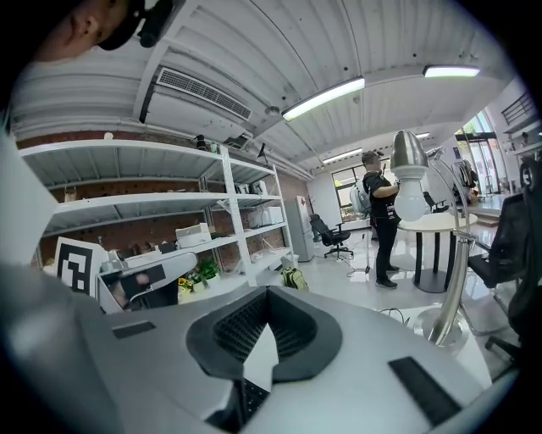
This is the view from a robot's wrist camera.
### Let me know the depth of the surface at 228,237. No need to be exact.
115 cm.

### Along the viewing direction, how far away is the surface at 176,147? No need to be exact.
85 cm.

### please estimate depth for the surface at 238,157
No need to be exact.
230 cm.

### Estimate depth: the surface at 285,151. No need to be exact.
334 cm.

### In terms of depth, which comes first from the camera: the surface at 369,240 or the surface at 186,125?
The surface at 186,125.

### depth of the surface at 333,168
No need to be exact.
464 cm.

